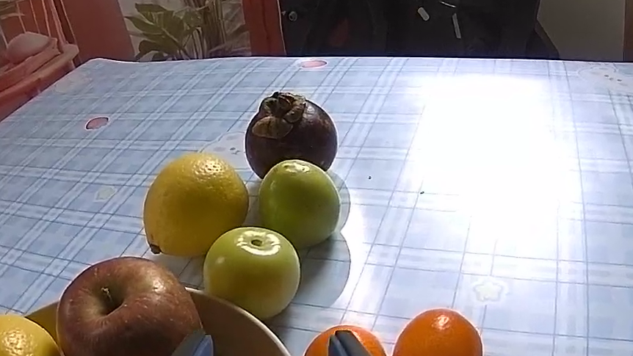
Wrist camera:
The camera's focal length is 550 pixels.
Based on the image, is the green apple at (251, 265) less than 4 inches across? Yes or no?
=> Yes
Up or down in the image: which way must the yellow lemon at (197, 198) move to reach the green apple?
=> Down
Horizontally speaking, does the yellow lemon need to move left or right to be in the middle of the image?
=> Right
